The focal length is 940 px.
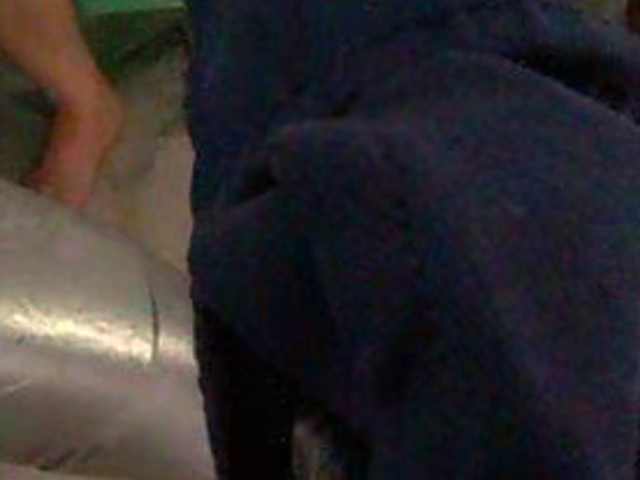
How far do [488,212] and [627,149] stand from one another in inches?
0.77

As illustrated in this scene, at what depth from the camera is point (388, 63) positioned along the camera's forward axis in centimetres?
10.6

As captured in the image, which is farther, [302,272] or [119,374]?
[119,374]

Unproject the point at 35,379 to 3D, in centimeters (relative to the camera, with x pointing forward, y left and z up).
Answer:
(31.5, 9.3, -4.6)

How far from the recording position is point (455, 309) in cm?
6.5

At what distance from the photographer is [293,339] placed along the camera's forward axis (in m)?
0.08

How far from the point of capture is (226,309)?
85 millimetres

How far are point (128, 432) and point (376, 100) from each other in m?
0.26

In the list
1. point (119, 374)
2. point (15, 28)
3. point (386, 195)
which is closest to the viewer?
point (386, 195)

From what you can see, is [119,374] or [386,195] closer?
[386,195]

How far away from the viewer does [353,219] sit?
7.3 cm

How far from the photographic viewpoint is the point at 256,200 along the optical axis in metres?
0.09

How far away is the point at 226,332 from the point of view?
8.6 cm

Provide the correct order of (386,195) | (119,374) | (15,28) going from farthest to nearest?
1. (15,28)
2. (119,374)
3. (386,195)

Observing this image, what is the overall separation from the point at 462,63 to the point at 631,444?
4.9cm

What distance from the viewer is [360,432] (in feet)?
0.23

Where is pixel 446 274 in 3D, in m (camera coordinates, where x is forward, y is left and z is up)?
(0.066, -0.009, -0.003)

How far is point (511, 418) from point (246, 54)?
0.242 ft

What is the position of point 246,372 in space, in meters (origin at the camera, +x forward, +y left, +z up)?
(0.085, 0.007, -0.012)

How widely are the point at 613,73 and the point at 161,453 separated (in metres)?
0.28

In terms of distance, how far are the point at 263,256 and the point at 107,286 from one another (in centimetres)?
26.3

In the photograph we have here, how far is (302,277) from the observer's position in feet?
0.25

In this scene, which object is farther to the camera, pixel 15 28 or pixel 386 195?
pixel 15 28
